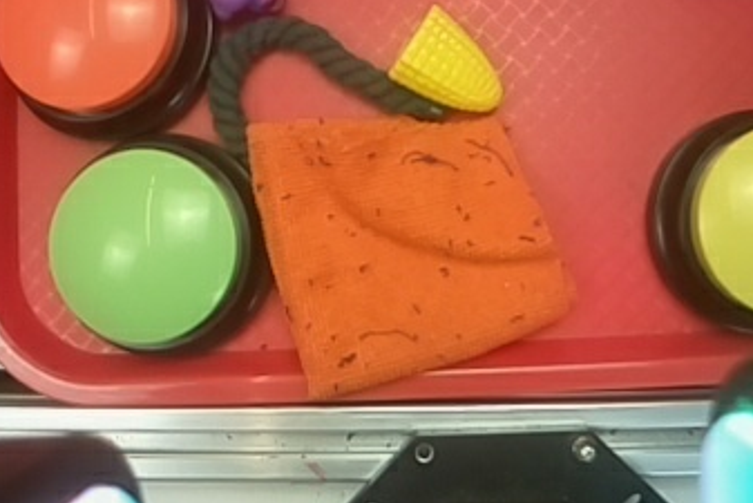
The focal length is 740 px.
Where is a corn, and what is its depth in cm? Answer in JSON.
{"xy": [445, 61], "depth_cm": 27.2}
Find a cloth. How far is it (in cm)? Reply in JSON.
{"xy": [405, 247], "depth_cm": 27.1}
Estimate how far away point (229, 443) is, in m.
0.283
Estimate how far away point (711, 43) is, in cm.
30.3
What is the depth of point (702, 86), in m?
0.301
